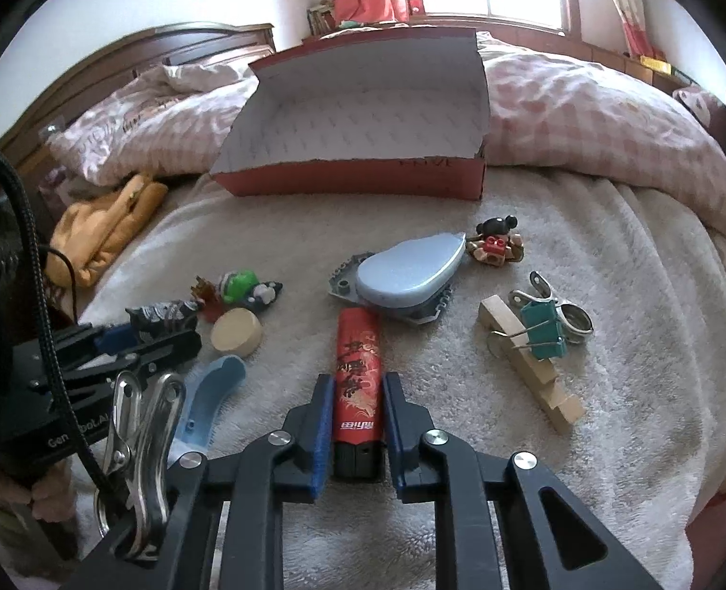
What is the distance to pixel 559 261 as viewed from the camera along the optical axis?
16.3 cm

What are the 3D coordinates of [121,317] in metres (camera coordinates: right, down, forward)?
(-0.230, 0.018, 0.208)

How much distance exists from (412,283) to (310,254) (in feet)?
0.306

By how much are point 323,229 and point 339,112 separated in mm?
187

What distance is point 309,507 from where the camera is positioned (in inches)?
3.74

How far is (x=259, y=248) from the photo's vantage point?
22.5 centimetres

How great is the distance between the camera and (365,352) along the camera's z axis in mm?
125

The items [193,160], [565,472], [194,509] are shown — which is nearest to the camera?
[194,509]

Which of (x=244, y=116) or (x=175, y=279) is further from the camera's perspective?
(x=244, y=116)

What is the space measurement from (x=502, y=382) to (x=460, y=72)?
314 millimetres

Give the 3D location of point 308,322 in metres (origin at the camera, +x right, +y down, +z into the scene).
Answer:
(-0.031, 0.016, 0.164)

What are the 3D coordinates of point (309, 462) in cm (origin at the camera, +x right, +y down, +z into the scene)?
(-1.4, 4.5, 6.9)

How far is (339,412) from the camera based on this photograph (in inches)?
4.09

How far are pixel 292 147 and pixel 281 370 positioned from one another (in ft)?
0.888

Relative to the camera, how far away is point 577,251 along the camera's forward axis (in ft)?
0.543

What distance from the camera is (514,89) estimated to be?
0.800ft

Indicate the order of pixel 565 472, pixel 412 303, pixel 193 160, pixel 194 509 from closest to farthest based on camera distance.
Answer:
1. pixel 194 509
2. pixel 565 472
3. pixel 412 303
4. pixel 193 160

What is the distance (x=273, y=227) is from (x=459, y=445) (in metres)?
0.226

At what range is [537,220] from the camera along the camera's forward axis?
19.5 cm

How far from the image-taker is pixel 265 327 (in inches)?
6.55

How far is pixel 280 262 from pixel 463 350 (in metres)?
0.140

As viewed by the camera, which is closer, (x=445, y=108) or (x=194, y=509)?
(x=194, y=509)

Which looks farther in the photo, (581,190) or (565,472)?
(581,190)
